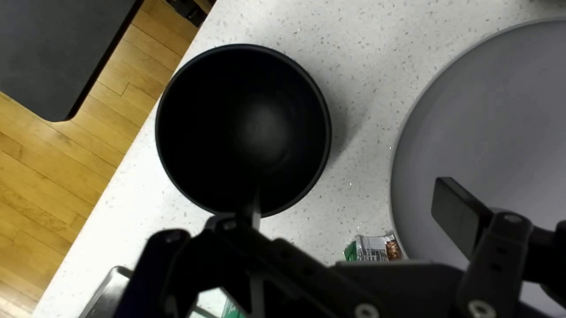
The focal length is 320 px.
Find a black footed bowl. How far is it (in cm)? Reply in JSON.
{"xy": [261, 127], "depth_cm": 27.6}
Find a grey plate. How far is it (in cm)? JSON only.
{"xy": [424, 132], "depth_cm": 27.8}
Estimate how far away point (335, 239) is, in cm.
30.0
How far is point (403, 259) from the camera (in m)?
0.292
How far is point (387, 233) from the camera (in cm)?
29.9
